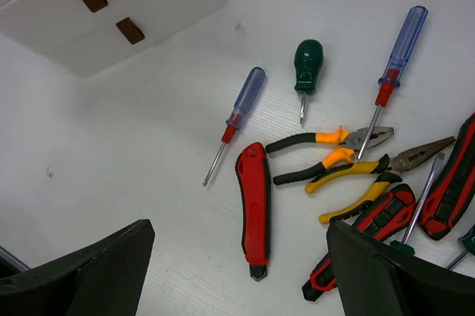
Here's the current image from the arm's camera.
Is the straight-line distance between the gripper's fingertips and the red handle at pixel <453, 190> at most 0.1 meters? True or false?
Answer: false
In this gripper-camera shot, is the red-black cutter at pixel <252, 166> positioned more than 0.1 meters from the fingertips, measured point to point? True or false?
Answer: true
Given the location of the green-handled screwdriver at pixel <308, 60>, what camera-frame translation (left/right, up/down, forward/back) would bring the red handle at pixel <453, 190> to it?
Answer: left: 0.133 meters; up: 0.146 meters; forward: 0.048 meters
